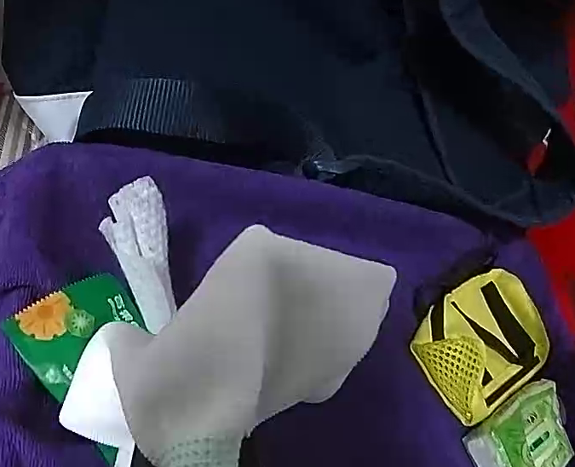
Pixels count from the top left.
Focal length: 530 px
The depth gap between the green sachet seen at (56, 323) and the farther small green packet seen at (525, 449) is 0.07 m.
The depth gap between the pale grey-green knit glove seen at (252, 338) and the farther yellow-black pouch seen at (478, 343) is 0.16 m.
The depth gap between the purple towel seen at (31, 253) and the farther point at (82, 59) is 0.07 m.
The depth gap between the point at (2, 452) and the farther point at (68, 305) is 0.04 m.
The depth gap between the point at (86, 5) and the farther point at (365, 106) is 0.09 m.
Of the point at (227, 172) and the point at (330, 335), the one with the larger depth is the point at (227, 172).
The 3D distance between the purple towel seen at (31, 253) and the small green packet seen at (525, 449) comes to 0.26 m.
